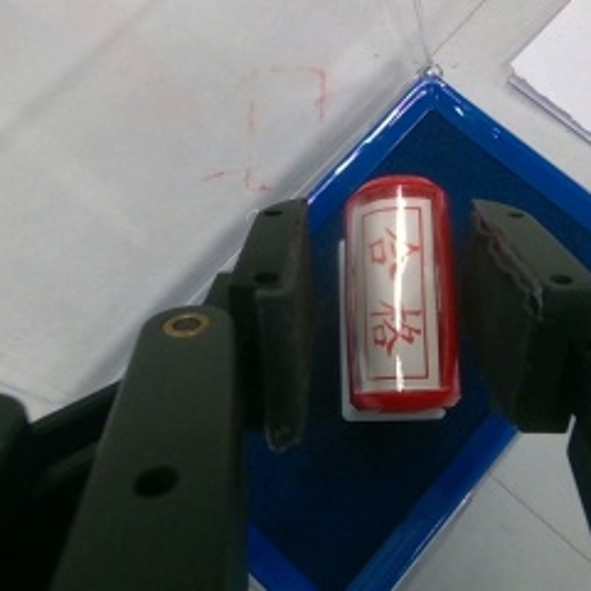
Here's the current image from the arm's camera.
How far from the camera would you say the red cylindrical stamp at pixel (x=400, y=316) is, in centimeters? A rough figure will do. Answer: 10
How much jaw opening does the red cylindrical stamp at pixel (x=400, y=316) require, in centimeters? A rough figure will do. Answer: 2
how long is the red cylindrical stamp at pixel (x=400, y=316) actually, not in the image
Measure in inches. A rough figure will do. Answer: 2
